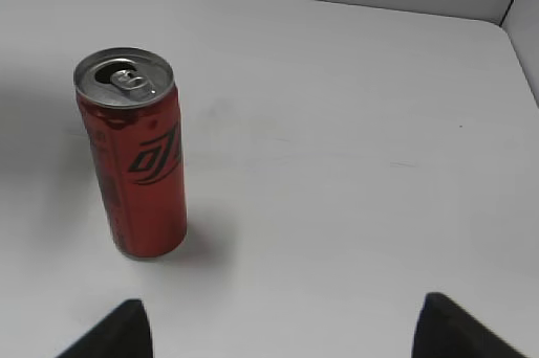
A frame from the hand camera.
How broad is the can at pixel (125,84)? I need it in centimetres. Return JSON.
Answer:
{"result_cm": 5.2}
